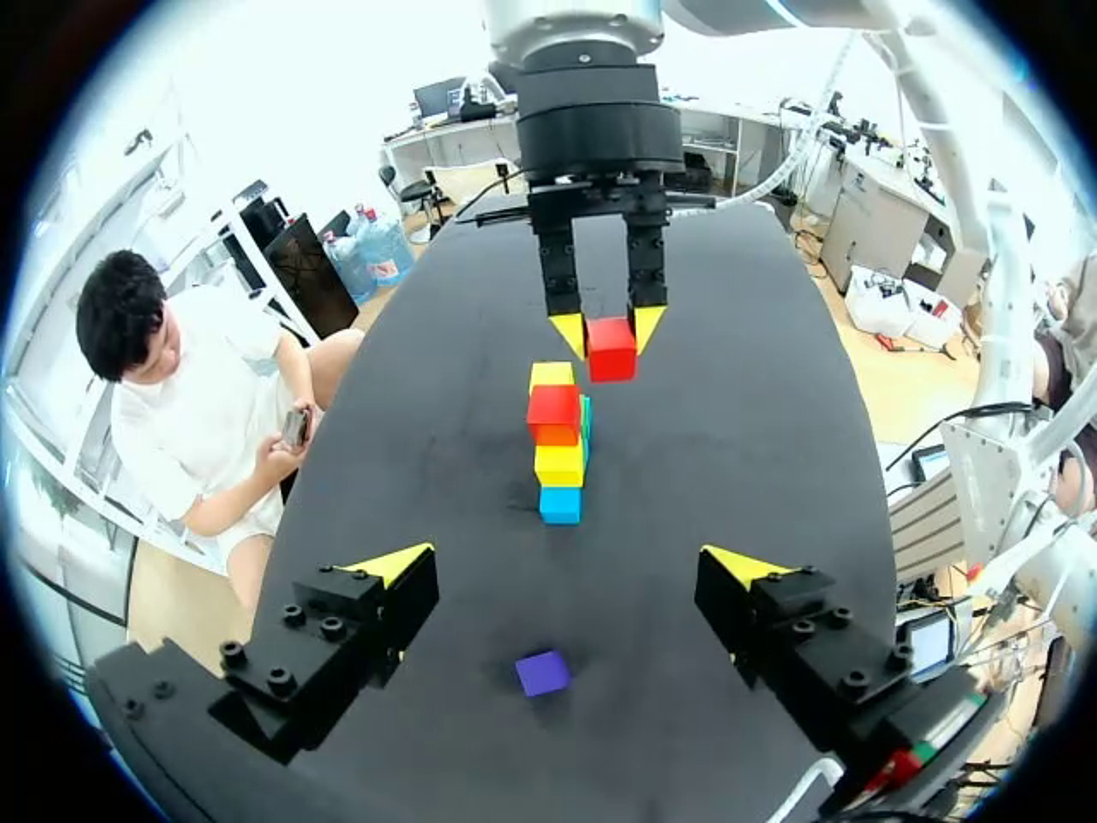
Question: How wide does the hand have to open to take the red cube at (611,342), in inches?
Answer: approximately 1.2 in

Question: What is the true length of the red cube at (611,342), not its size in pixels, in inches?
Answer: approximately 1.7 in

Question: distance from camera to the yellow cube at (557,463), in inches?
Answer: approximately 9.4 in

